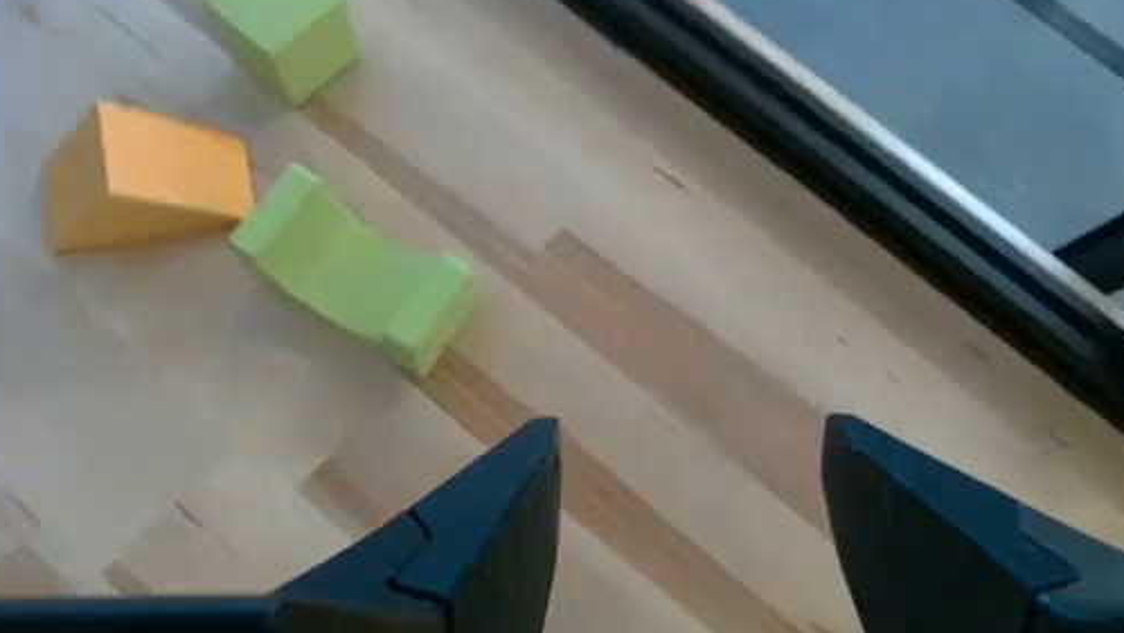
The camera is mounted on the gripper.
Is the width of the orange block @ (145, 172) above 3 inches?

no

